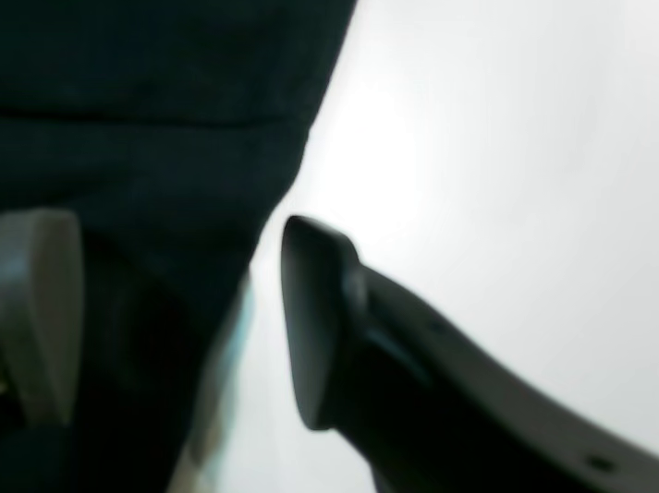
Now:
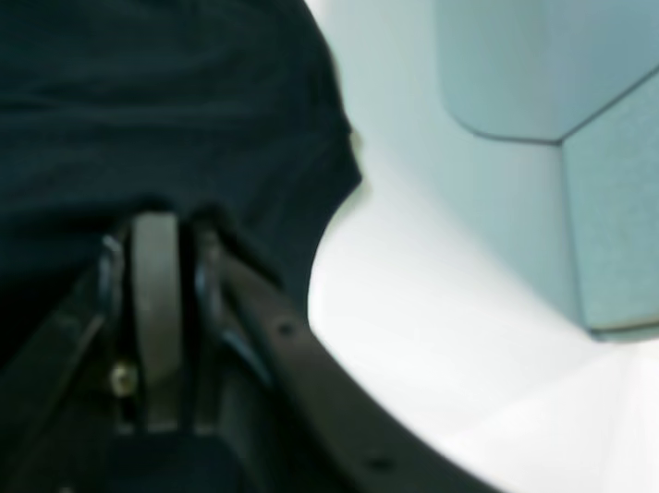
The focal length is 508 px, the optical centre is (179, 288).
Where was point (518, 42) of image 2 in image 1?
out of view
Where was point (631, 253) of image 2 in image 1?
out of view
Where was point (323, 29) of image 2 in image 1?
out of view
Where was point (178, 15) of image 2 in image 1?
out of view
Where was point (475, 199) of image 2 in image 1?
out of view
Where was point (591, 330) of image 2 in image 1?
out of view
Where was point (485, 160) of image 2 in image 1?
out of view
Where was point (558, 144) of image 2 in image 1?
out of view
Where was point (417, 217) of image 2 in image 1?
out of view
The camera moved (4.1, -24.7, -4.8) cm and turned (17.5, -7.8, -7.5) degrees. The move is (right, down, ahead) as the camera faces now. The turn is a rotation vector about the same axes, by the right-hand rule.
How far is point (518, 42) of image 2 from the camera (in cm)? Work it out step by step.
In image 1: out of view, so can't triangulate
Depth by eye ≈ 28.5 cm
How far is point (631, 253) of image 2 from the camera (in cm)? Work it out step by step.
In image 1: out of view, so can't triangulate
Depth by eye ≈ 22.1 cm
